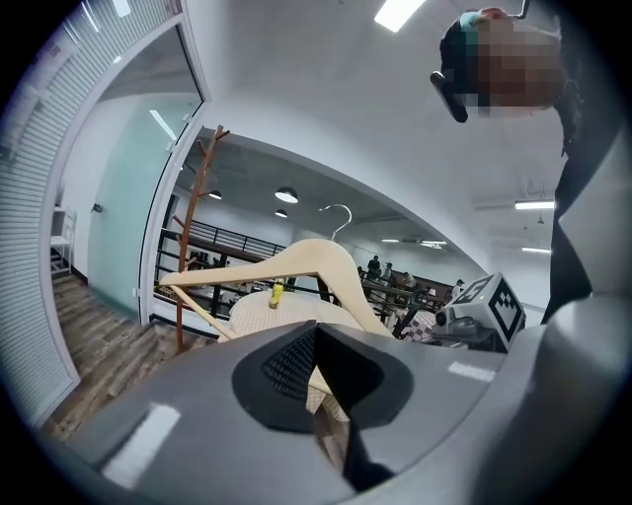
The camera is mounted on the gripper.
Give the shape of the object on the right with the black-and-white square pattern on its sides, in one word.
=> Cube
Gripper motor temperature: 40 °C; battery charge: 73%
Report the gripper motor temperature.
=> 40 °C
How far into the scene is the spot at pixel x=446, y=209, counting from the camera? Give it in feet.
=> Approx. 8.2 ft.
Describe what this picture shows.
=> A wide-angle view past a black-tipped gripper shows a wooden hanger in a white-walled room, with a brown coat rack by a glass door and a person at the upper right.
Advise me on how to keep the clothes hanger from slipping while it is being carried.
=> Grip it firmly and keep it level.
